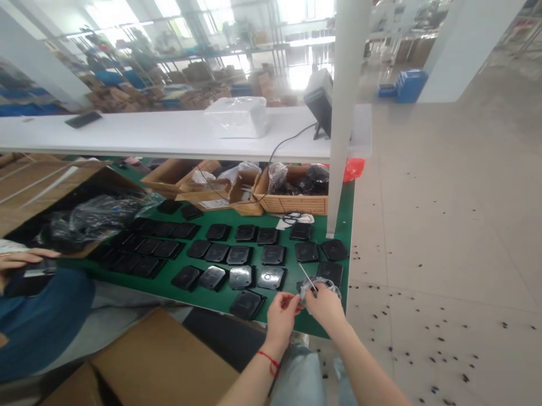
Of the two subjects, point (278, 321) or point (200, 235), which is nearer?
point (278, 321)

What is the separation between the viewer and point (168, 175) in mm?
1059

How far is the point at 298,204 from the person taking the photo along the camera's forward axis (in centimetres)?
69.9

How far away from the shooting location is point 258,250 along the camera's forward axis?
28.83 inches

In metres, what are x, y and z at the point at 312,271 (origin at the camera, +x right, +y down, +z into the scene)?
(0.139, 0.305, 0.582)

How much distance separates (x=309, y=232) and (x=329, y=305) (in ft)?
1.114

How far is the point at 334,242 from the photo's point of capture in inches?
25.61

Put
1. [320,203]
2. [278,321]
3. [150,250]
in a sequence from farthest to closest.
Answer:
1. [150,250]
2. [320,203]
3. [278,321]

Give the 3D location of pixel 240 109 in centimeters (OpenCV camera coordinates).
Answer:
(-6.1, -25.9, 39.1)

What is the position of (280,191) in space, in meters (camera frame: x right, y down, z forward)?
(0.047, -0.075, 0.861)

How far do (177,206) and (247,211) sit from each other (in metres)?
0.462

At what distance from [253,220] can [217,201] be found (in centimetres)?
20.8

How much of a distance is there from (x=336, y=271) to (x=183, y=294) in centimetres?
54.5

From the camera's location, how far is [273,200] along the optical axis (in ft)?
2.352

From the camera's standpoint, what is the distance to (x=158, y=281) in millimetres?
715

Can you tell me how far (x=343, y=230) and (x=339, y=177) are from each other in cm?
41.5

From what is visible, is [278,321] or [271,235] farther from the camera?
[271,235]

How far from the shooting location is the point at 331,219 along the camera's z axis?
57.4cm

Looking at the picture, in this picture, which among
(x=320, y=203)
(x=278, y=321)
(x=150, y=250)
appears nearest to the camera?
(x=278, y=321)

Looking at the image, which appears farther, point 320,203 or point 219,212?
point 219,212

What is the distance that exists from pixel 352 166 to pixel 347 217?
1.004ft

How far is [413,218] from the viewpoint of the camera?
1.379 m

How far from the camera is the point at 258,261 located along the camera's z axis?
0.703m
